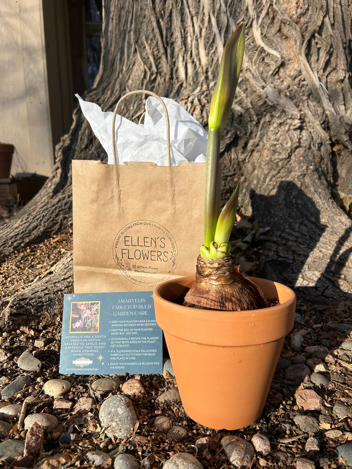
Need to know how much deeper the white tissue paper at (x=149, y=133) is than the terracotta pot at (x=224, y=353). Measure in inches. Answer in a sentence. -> The camera's distance to the white tissue paper at (x=149, y=133) is greater than its distance to the terracotta pot at (x=224, y=353) by 6.5 inches.
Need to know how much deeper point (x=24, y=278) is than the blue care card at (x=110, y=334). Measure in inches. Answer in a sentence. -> The camera's distance to point (x=24, y=278) is greater than its distance to the blue care card at (x=110, y=334) by 6.1 inches.
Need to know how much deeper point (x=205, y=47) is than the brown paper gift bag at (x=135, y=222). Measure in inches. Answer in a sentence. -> The camera's distance to point (x=205, y=47) is greater than its distance to the brown paper gift bag at (x=135, y=222) by 10.8 inches.
